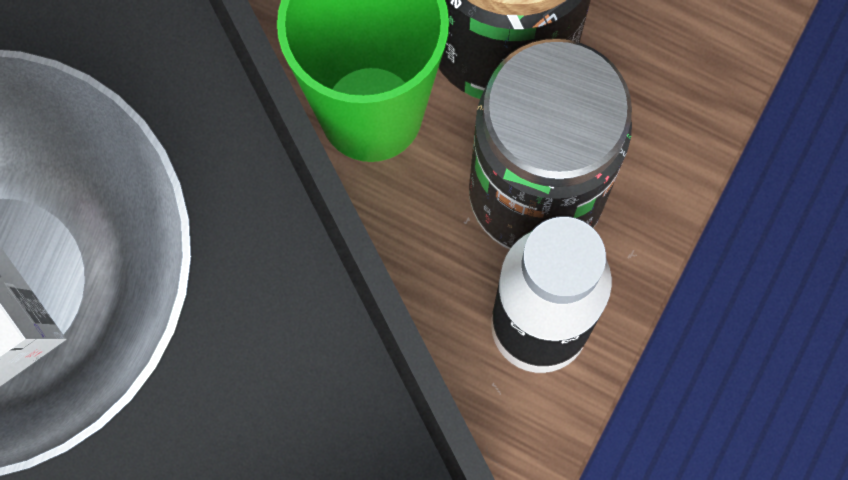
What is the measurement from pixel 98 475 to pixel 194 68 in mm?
190

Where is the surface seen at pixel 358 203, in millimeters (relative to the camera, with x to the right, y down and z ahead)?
(-30, -16, 681)

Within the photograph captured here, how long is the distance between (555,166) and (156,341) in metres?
0.18

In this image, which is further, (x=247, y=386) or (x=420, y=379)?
(x=247, y=386)

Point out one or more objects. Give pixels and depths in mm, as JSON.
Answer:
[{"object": "cup", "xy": [364, 66], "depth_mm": 692}, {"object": "jar", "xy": [548, 138], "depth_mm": 570}]

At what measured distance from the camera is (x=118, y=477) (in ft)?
2.12

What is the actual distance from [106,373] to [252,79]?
0.475 feet

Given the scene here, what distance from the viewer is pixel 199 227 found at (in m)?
0.68

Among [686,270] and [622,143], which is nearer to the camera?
[622,143]

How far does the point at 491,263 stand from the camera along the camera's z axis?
2.211 ft

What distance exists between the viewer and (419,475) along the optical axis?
64.6 centimetres

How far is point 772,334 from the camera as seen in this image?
1.39m

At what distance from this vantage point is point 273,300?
666 millimetres

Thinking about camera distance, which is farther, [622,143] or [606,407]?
[606,407]

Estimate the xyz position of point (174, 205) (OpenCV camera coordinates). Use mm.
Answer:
(-104, -14, 630)

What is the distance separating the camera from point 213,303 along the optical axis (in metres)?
0.67

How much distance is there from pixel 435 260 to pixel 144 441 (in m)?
0.15

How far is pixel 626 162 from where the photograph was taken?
0.69 m
